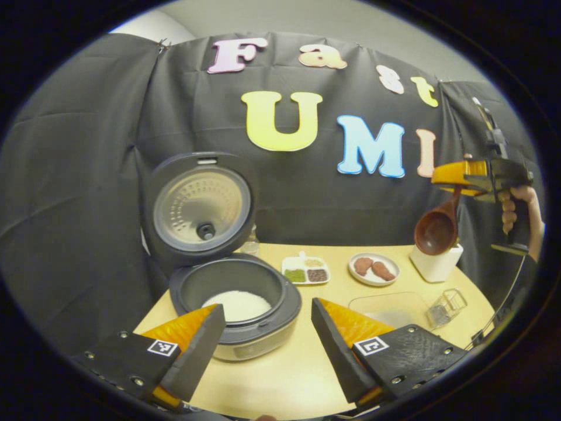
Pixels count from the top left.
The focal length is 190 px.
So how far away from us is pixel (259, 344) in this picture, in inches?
It's 9.3 in away.
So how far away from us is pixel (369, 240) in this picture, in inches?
It's 36.3 in away.
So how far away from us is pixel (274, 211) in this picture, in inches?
It's 33.9 in away.
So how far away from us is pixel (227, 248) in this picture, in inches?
It's 17.2 in away.
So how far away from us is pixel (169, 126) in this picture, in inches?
It's 27.6 in away.
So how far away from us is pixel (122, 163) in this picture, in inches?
It's 23.9 in away.
